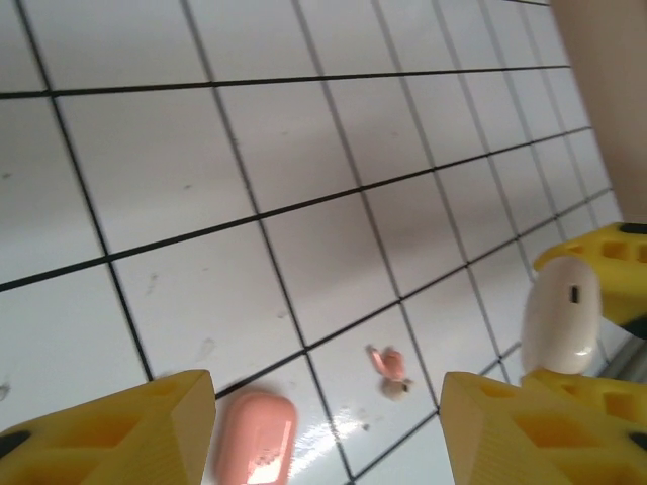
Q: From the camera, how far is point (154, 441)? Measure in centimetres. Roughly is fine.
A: The camera is 6 centimetres from point (154, 441).
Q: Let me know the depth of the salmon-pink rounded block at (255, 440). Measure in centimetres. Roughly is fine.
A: It's 24 centimetres away.
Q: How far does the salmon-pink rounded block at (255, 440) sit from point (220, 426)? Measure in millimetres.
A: Roughly 23 millimetres.
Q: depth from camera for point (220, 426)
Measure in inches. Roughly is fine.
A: It's roughly 10 inches from the lens.
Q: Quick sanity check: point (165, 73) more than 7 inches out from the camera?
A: yes
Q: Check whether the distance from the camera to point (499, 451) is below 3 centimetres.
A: no
